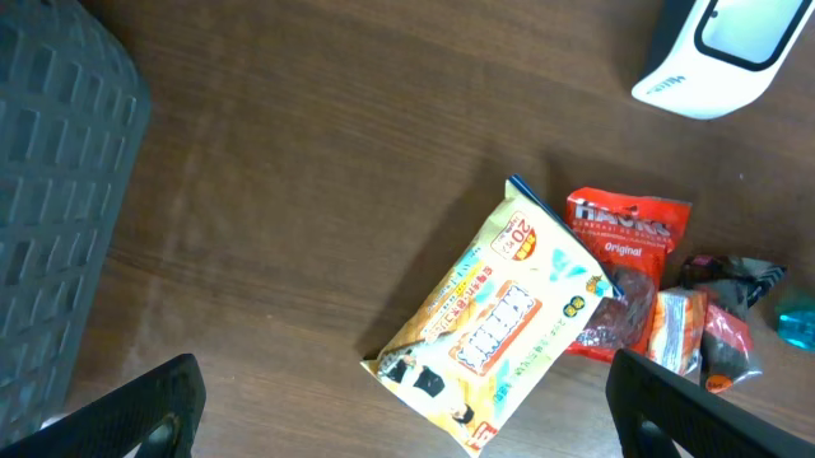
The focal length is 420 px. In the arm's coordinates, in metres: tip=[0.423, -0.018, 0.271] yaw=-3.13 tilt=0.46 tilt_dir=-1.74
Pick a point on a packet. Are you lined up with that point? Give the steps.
Packet: at (504, 312)
Spot straight below the gripper: (379, 264)
Gap right in the picture ≈ 0.104 m
Gap up in the picture ≈ -0.036 m
Picture right, in the arm's axes = (cos(yaw), sin(yaw)) = (cos(-3.13), sin(-3.13)) = (-1.000, -0.012)
Picture up, in the arm's axes = (-sin(yaw), cos(yaw)) = (0.012, -1.000)
Move = gap right × picture right + gap up × picture up = 0.104 × (-1.000, -0.012) + (-0.036) × (0.012, -1.000) = (-0.104, 0.035) m
Target = tip + move = (0.423, -0.018) + (-0.104, 0.035) = (0.319, 0.017) m
Distance to move = √((-0.104)² + 0.035²) = 0.110 m
Lined up (within 0.02 m)? 0.110 ≥ 0.02, so no
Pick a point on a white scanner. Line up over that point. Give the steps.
White scanner: at (722, 38)
Spot straight below the gripper: (379, 264)
Gap right in the picture ≈ 0.268 m
Gap up in the picture ≈ 0.186 m
Picture right, in the arm's axes = (cos(yaw), sin(yaw)) = (cos(-3.13), sin(-3.13)) = (-1.000, -0.012)
Picture up, in the arm's axes = (-sin(yaw), cos(yaw)) = (0.012, -1.000)
Move = gap right × picture right + gap up × picture up = 0.268 × (-1.000, -0.012) + 0.186 × (0.012, -1.000) = (-0.266, -0.189) m
Target = tip + move = (0.423, -0.018) + (-0.266, -0.189) = (0.157, -0.207) m
Distance to move = √((-0.266)² + (-0.189)²) = 0.326 m
Lined up already (within 0.02 m)? 0.326 ≥ 0.02, so no
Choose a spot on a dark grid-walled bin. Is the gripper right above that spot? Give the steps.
Dark grid-walled bin: at (74, 97)
Spot straight below the gripper: (379, 264)
Gap right in the picture ≈ -0.181 m
Gap up in the picture ≈ 0.107 m
Picture right, in the arm's axes = (cos(yaw), sin(yaw)) = (cos(-3.13), sin(-3.13)) = (-1.000, -0.012)
Picture up, in the arm's axes = (-sin(yaw), cos(yaw)) = (0.012, -1.000)
Move = gap right × picture right + gap up × picture up = -0.181 × (-1.000, -0.012) + 0.107 × (0.012, -1.000) = (0.182, -0.105) m
Target = tip + move = (0.423, -0.018) + (0.182, -0.105) = (0.605, -0.123) m
Distance to move = √(0.182² + (-0.105)²) = 0.210 m
Lined up (within 0.02 m)? 0.210 ≥ 0.02, so no
